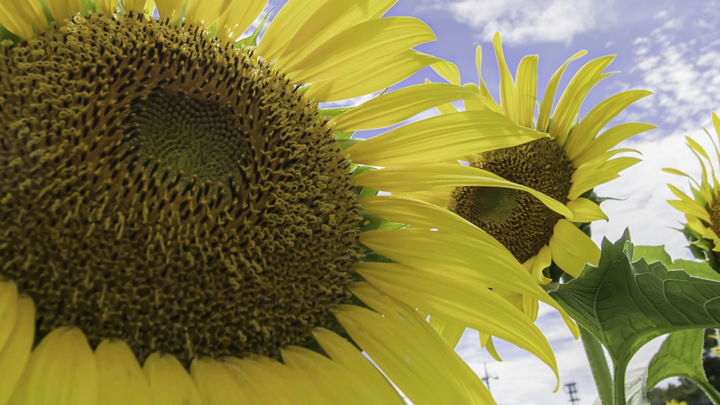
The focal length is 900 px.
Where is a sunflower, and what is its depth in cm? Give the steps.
Pixel: (544, 163)
Endpoints: (531, 301), (576, 54)
Size in the image = sqrt((576 - 531)^2 + (301 - 54)^2) = 251 px
True size: about 19.4 cm
Distance = focal length * true size / size in the image = 900 * 19.4 / 251 = 69.6 cm
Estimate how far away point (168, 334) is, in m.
0.350
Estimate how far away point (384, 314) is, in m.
0.410
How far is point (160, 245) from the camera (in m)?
0.360
